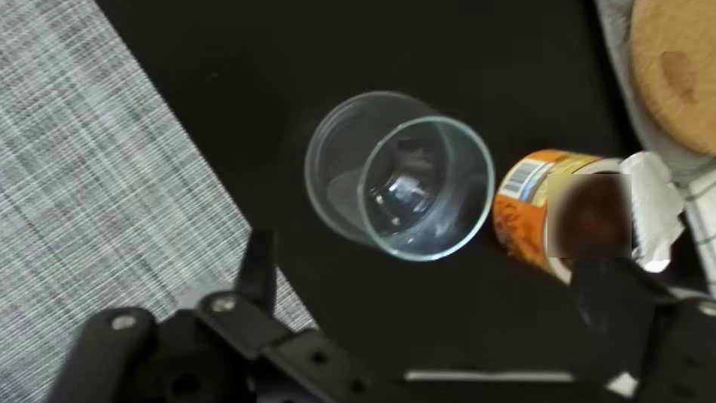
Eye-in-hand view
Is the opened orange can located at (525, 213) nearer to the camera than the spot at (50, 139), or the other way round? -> the spot at (50, 139)
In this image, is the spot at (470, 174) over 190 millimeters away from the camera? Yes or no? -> yes
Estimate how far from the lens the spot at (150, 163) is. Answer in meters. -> 0.326 meters
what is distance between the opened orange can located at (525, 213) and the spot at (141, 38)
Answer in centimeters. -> 26.3 centimeters
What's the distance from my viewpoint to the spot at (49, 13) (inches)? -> 11.5 inches
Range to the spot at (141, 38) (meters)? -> 0.311 meters
